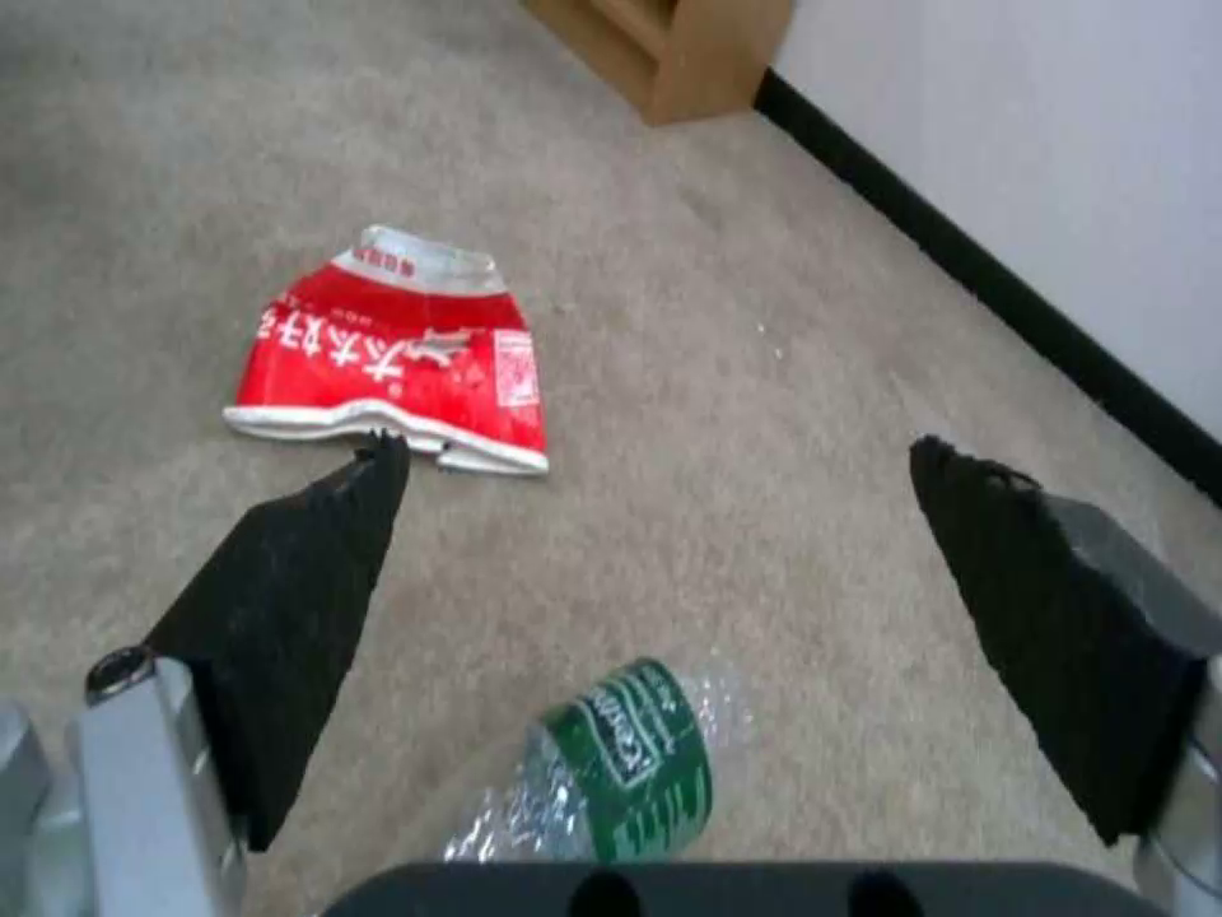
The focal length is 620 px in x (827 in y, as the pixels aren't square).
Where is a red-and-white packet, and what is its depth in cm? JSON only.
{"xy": [405, 335], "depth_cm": 35.1}
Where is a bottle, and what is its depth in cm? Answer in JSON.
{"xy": [612, 778], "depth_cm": 21.4}
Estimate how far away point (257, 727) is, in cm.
7.8
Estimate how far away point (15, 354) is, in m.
0.284
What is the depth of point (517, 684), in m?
0.290
